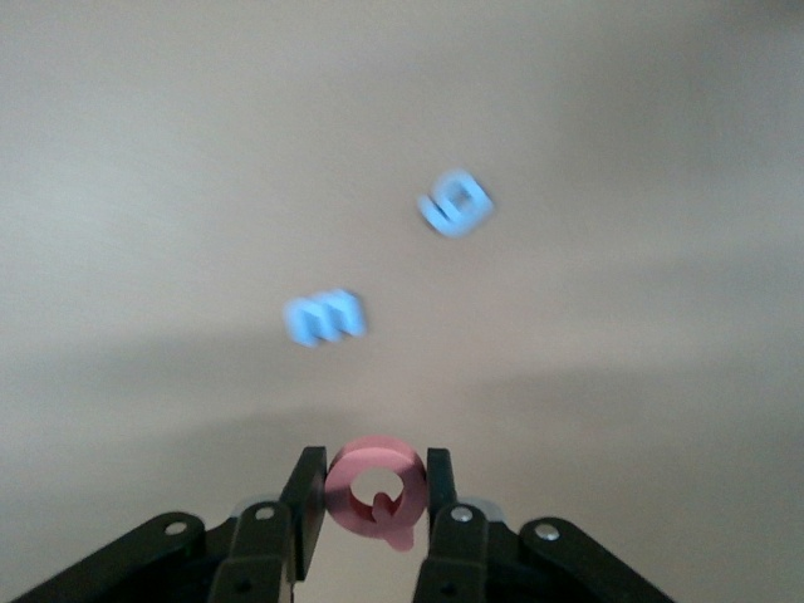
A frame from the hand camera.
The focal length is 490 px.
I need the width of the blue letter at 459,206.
approx. 0.031 meters

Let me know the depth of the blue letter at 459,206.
approx. 0.261 meters

